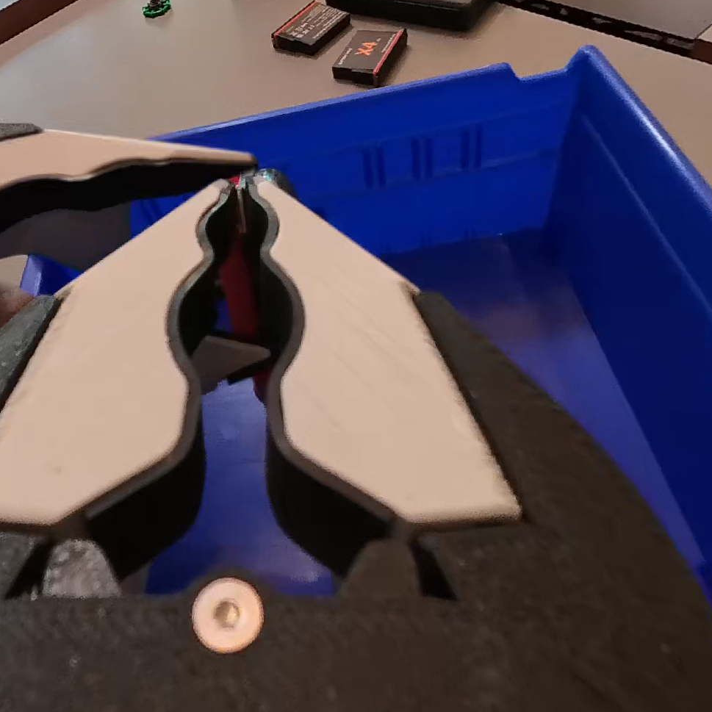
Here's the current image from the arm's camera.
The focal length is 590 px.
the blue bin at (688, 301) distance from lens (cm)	23
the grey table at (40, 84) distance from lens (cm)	47
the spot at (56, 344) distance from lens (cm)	8
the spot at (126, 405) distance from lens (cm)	8
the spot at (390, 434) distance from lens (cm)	8
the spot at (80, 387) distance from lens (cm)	8
